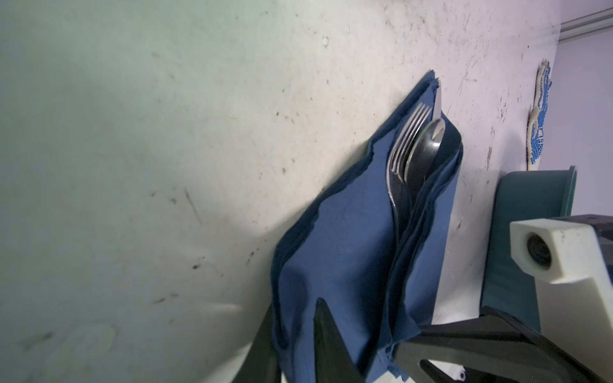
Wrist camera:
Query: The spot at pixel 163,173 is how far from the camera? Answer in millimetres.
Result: 67 millimetres
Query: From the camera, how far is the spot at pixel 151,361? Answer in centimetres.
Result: 7.1 centimetres
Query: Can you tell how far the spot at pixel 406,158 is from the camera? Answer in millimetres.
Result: 135 millimetres
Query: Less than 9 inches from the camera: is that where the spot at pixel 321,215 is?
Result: Yes
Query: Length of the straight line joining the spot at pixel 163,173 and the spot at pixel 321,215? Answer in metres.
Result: 0.065 metres
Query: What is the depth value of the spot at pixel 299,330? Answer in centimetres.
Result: 9.5 centimetres
